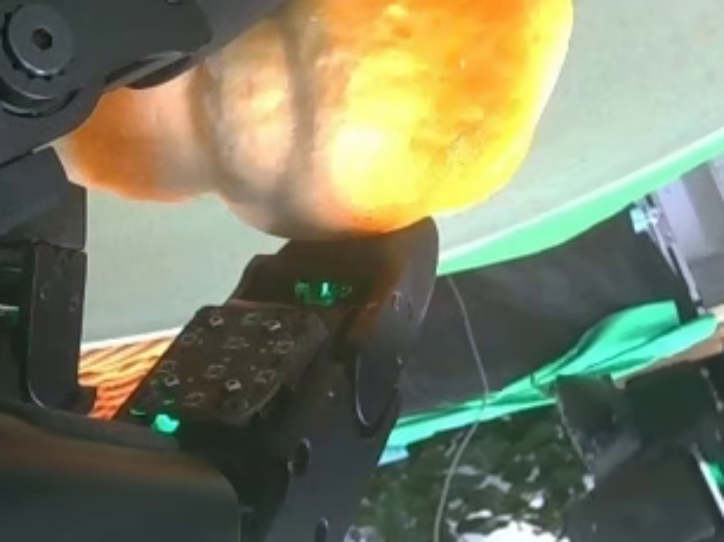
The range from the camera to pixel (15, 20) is 96 millimetres.
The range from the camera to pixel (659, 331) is 1223 millimetres.
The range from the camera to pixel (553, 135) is 221 millimetres.
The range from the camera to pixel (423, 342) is 1073 millimetres.
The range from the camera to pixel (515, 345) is 1127 millimetres.
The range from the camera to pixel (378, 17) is 139 millimetres.
